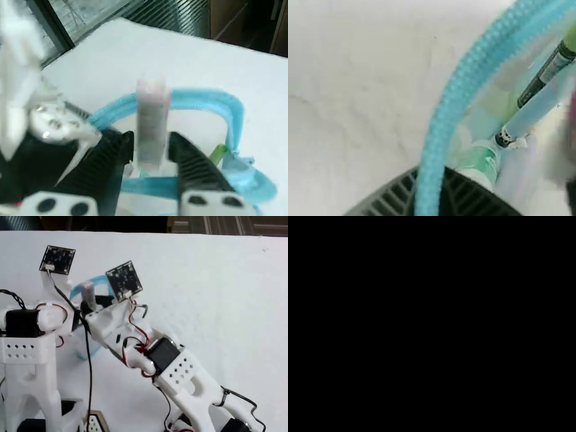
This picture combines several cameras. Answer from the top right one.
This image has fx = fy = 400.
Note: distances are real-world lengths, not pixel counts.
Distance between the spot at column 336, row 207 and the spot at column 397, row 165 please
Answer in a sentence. In the real scene, the spot at column 336, row 207 and the spot at column 397, row 165 are separated by 51 millimetres, point to point.
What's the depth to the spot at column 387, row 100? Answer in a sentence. In camera coordinates, the spot at column 387, row 100 has a depth of 295 millimetres.
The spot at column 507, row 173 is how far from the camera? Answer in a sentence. The z-distance from the camera to the spot at column 507, row 173 is 284 millimetres.
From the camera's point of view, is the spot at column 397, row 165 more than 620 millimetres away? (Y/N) N.
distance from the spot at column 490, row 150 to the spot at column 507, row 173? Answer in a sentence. The actual distance between the spot at column 490, row 150 and the spot at column 507, row 173 is close to 22 millimetres.
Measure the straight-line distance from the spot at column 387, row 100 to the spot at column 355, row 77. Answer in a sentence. The spot at column 355, row 77 lies at a distance from the spot at column 387, row 100 of about 30 millimetres.
